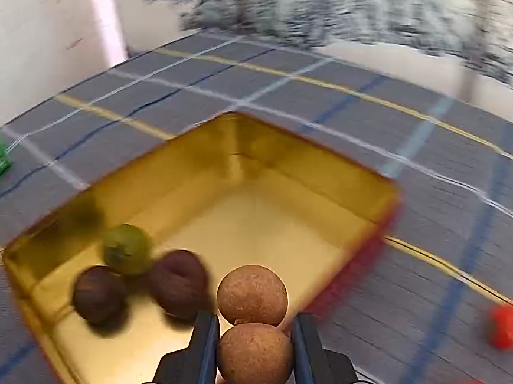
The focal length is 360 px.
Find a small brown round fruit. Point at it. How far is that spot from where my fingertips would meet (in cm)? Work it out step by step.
Where the fingertips would meet: pixel (257, 329), depth: about 12.9 cm
Small brown round fruit: pixel (251, 294), depth: about 11.7 cm
Forward = object depth - fingertip depth = 11.7 - 12.9 = -1.2 cm
Right of the fingertips: about -0.2 cm
Down from the fingertips: about -1.6 cm
Distance = sqrt(forward^2 + right^2 + down^2) = sqrt((-1.2)^2 + (-0.2)^2 + (-1.6)^2) = 2.0 cm
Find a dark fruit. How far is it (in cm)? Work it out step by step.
Location: (179, 281)
Edges: (156, 300), (206, 269)
Size in pixels = sqrt((206 - 156)^2 + (300 - 269)^2) = 59 px
True size: about 3.7 cm
Distance from the camera = focal length * true size / size in pixels = 360 * 3.7 / 59 = 22.6 cm
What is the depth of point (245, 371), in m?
0.101
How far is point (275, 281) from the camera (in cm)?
12.1
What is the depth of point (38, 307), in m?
0.236
